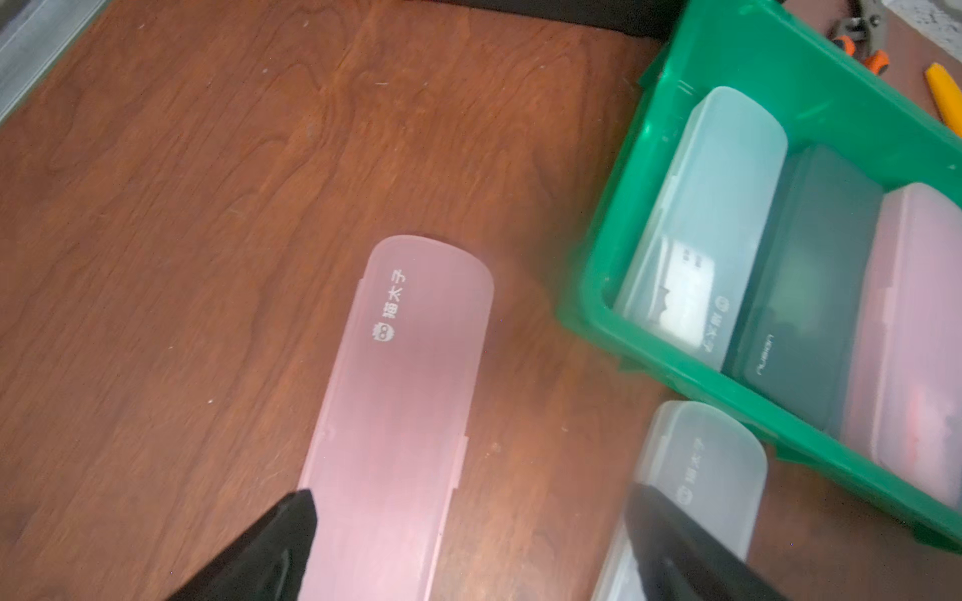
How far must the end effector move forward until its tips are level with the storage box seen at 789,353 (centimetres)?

12 cm.

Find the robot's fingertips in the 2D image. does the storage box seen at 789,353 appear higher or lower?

The storage box seen at 789,353 is higher in the 2D image.

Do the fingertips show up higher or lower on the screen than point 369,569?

The fingertips are higher in the image.

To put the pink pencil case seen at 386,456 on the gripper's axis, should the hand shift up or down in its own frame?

Shift down.

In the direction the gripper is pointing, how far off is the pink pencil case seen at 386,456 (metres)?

Around 0.06 m forward.

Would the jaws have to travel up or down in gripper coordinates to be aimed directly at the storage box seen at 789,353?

It's down in the gripper's frame.

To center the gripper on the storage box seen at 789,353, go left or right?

Right, that's it.

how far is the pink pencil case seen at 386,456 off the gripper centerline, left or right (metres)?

Maybe 0.05 m to the left.

